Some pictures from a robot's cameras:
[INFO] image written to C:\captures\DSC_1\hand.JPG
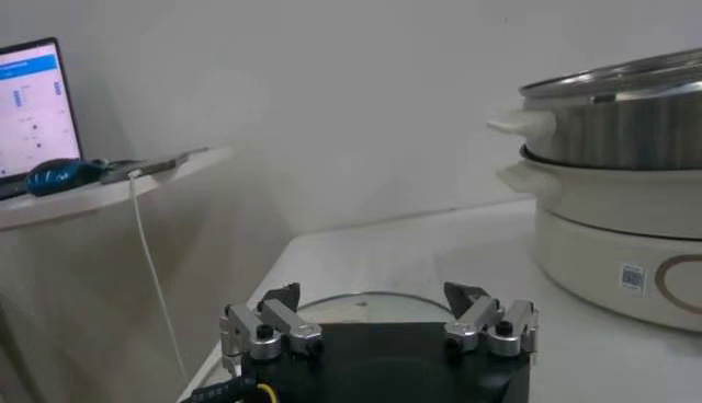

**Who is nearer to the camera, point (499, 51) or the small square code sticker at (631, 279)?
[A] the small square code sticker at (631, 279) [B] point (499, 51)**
A

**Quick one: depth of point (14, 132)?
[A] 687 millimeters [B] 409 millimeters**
A

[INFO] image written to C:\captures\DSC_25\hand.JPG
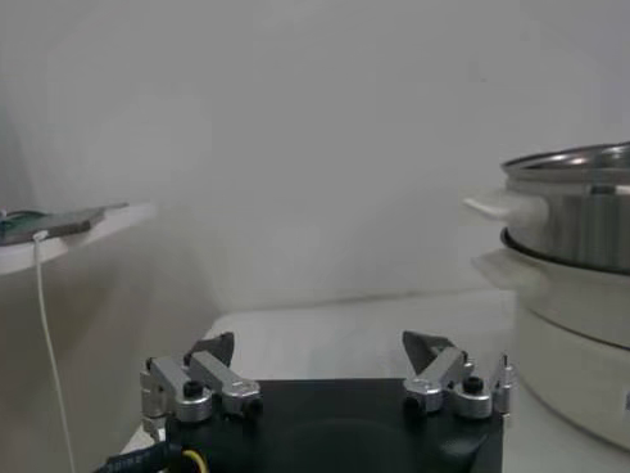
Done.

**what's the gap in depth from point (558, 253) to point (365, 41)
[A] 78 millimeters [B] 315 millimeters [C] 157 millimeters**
B

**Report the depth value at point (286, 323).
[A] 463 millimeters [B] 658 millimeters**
B

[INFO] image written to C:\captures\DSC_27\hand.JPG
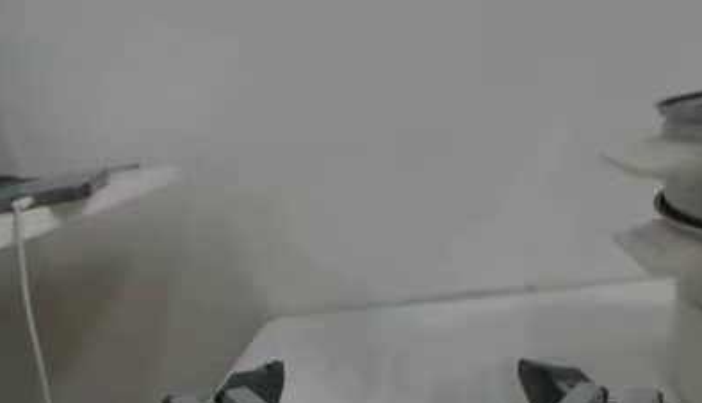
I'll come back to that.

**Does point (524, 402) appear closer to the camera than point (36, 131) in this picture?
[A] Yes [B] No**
A

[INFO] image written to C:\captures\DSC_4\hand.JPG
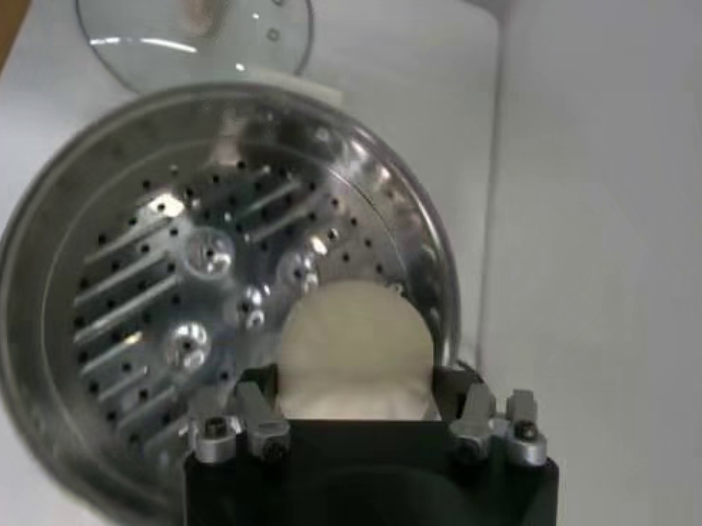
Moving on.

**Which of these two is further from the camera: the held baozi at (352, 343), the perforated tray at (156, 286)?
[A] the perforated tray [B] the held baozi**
A

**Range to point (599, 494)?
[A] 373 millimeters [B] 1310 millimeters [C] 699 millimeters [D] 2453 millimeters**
A

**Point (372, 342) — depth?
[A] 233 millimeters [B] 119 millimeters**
A

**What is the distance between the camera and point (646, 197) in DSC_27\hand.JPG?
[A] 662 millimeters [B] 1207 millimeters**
A

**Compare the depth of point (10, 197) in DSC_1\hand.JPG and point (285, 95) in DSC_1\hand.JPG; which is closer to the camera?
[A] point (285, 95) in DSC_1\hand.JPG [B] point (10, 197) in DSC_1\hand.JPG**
B

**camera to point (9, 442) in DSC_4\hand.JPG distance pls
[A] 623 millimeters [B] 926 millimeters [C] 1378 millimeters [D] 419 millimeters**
D

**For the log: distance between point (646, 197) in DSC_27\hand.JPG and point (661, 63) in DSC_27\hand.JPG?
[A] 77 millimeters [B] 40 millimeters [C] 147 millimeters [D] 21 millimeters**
C

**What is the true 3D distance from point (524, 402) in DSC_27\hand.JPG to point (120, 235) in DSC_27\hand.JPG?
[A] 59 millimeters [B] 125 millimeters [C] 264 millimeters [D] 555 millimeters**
D

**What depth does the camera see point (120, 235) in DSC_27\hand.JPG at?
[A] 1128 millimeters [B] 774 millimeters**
B

